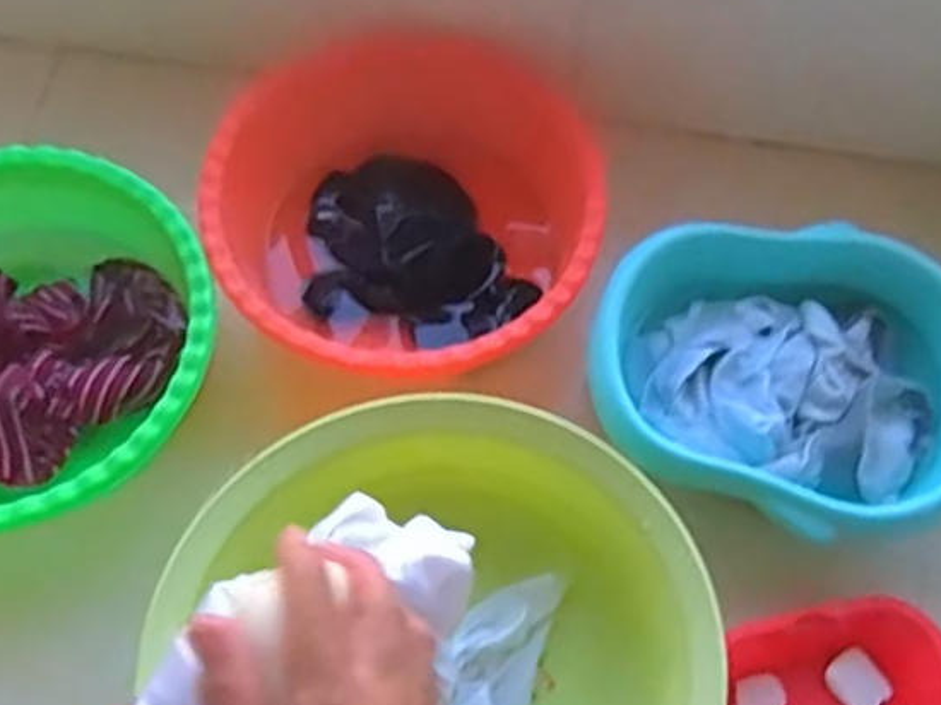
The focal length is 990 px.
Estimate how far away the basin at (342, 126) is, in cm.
79.8
